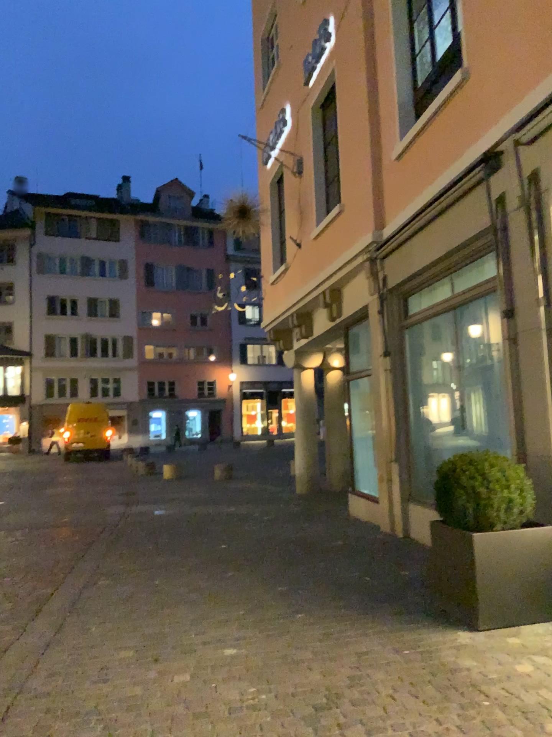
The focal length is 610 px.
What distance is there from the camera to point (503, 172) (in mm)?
4559

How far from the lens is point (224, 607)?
14.7 ft

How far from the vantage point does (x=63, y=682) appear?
3.32 m

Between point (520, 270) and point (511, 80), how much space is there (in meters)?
1.37

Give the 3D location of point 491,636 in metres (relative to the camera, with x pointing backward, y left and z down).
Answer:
(-3.58, -1.27, 1.61)

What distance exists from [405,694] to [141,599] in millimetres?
2552

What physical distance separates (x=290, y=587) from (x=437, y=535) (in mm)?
1375

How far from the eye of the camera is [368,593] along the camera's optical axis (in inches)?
182

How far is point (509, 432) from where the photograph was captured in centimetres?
468

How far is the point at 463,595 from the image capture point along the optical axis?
3.88m

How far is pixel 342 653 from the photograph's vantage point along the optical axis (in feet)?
11.4

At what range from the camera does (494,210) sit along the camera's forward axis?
15.4 ft

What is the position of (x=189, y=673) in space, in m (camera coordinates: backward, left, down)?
(-3.31, 0.46, 1.69)

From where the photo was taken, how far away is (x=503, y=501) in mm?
3943

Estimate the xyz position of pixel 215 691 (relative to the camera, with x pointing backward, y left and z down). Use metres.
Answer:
(-3.06, 0.30, 1.65)

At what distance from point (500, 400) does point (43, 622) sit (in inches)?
148
